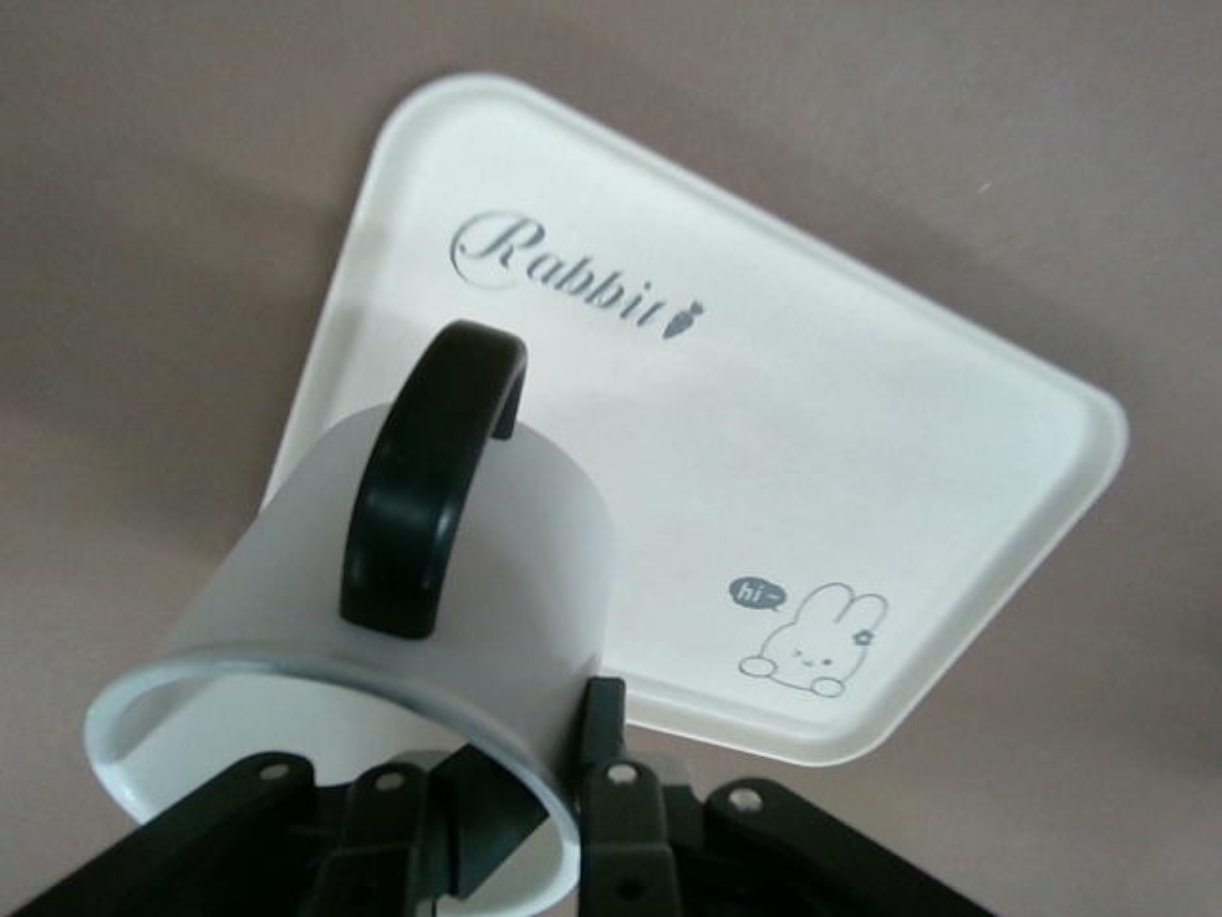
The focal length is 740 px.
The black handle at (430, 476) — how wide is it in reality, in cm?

1.6 cm

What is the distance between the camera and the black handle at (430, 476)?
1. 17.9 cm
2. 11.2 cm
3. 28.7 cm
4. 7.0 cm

2

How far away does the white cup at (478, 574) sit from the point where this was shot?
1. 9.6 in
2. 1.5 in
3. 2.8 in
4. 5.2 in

4

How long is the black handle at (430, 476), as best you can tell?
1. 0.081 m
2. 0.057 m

2

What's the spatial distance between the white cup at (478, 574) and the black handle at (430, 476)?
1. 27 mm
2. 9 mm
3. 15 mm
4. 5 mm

1

